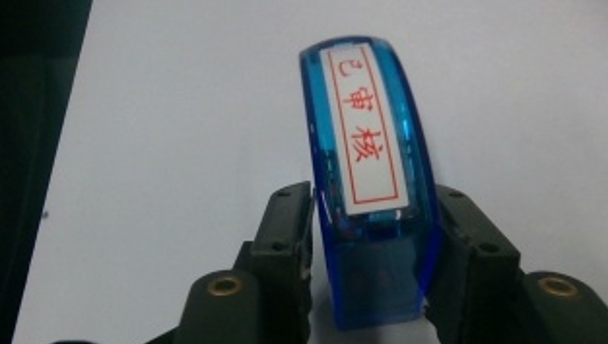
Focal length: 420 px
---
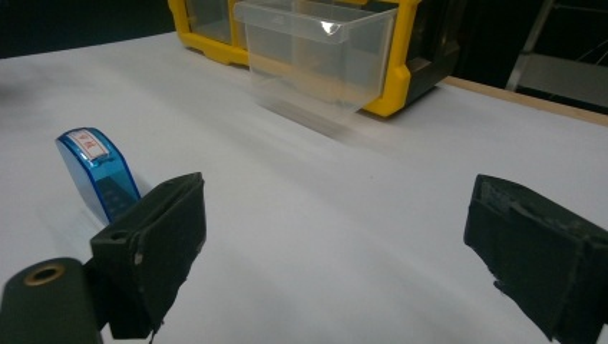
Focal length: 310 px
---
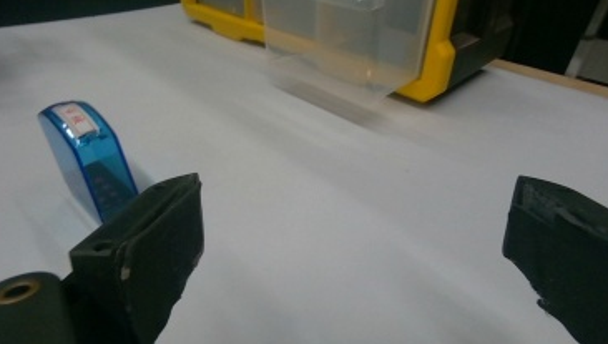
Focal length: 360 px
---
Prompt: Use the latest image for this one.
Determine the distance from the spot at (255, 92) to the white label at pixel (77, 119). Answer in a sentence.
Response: The actual distance between the spot at (255, 92) and the white label at pixel (77, 119) is close to 18.1 centimetres.

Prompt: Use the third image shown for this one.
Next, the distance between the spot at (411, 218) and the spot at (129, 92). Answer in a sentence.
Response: Going straight from the spot at (411, 218) to the spot at (129, 92) covers 27.1 centimetres.

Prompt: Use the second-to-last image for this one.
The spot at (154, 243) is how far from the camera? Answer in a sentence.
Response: The estimated depth of the spot at (154, 243) from the camera is 6.7 centimetres.

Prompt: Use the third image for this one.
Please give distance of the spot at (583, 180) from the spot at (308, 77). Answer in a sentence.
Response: The straight-line distance between the spot at (583, 180) and the spot at (308, 77) is 20.8 centimetres.

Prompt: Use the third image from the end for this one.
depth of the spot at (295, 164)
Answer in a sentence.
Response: The distance between the lens and the spot at (295, 164) is 14.2 centimetres.

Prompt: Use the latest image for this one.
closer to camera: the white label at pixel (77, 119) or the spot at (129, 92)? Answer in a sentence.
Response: Out of the white label at pixel (77, 119) and the spot at (129, 92), closest to the camera is the white label at pixel (77, 119).

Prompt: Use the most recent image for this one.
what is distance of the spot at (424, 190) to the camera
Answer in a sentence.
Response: The distance from the camera to the spot at (424, 190) is 22.2 centimetres.

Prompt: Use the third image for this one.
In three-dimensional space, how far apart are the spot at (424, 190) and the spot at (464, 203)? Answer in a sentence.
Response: The spot at (424, 190) and the spot at (464, 203) sit about 2.4 centimetres from each other.

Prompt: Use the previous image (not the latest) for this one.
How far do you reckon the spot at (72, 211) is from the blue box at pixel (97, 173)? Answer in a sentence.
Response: The actual distance between the spot at (72, 211) and the blue box at pixel (97, 173) is close to 7.0 centimetres.

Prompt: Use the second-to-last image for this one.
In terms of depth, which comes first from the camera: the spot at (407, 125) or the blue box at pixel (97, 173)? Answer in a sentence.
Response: From the camera's viewpoint, the closer of the spot at (407, 125) and the blue box at pixel (97, 173) is the blue box at pixel (97, 173).

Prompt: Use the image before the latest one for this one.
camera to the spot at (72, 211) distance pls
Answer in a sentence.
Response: The depth at the spot at (72, 211) is 20.9 centimetres.

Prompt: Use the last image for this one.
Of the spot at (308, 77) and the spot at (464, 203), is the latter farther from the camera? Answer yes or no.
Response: No

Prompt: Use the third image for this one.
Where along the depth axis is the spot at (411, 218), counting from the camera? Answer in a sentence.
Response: From the lens, the spot at (411, 218) is about 20.2 centimetres away.

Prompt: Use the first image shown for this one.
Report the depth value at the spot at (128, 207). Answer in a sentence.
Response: Measured from the camera, the spot at (128, 207) is 14.2 centimetres away.

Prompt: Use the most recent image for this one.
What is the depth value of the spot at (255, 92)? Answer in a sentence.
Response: The z-distance from the camera to the spot at (255, 92) is 33.5 centimetres.

